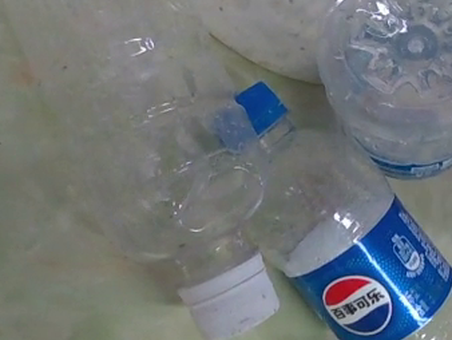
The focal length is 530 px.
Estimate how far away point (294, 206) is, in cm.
20.1
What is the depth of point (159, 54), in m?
0.167
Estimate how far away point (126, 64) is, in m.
0.166
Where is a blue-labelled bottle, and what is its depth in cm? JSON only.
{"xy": [330, 225], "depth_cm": 19.7}
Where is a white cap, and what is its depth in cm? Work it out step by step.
Location: (236, 300)
Endpoints: (194, 318), (271, 283)
Size in pixels = sqrt((271 - 194)^2 + (318 - 283)^2) = 85 px
Physical size ≈ 2.8 cm
Distance = focal length * physical size / size in pixels = 530 * 2.8 / 85 = 17.5 cm
